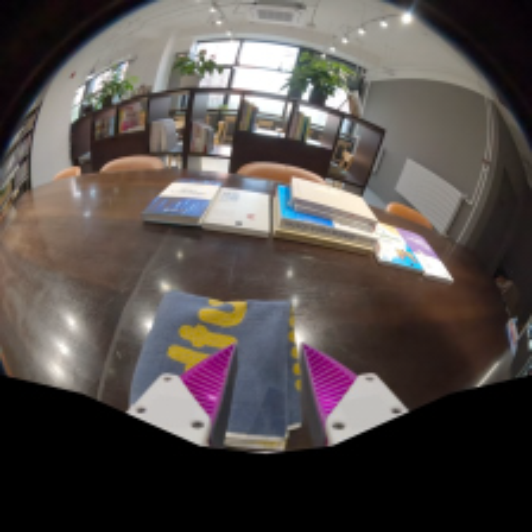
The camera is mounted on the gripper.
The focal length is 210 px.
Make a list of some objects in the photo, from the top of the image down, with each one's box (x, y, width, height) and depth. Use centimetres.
dark wooden bookshelf: [71, 88, 314, 104], 136.0 cm
stack of books: [240, 100, 19, 31], 123.6 cm
stack of books: [290, 112, 21, 30], 126.0 cm
orange chair: [100, 154, 66, 19], 71.7 cm
white radiator: [397, 159, 69, 76], 200.5 cm
orange chair: [238, 162, 87, 23], 79.4 cm
stack of books: [273, 178, 105, 76], 46.9 cm
blue and white book: [142, 180, 79, 46], 45.3 cm
blue and white book: [276, 185, 102, 60], 44.4 cm
white book: [202, 188, 69, 50], 48.9 cm
orange chair: [387, 202, 45, 26], 86.8 cm
stack of books: [375, 223, 79, 60], 55.2 cm
colorful paperback book: [399, 228, 55, 55], 52.1 cm
blue-grey cloth: [131, 292, 171, 145], 17.4 cm

